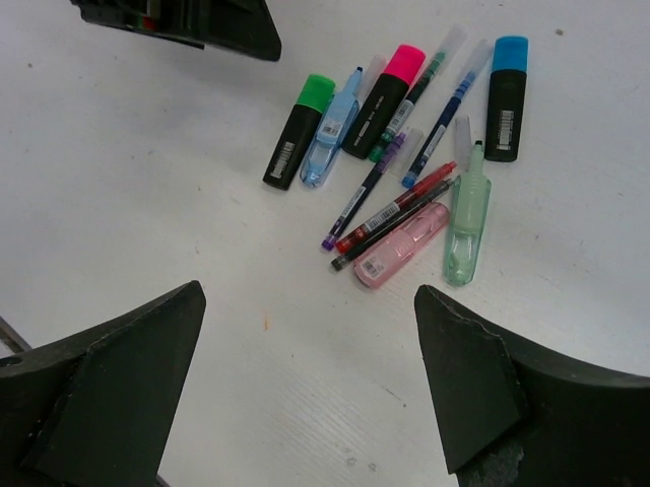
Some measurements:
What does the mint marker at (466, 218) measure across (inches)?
My estimate is 1.0 in.
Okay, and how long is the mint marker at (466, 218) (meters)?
Somewhere around 0.117 m.
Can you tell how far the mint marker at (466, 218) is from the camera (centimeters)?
Looks like 29.5 cm.
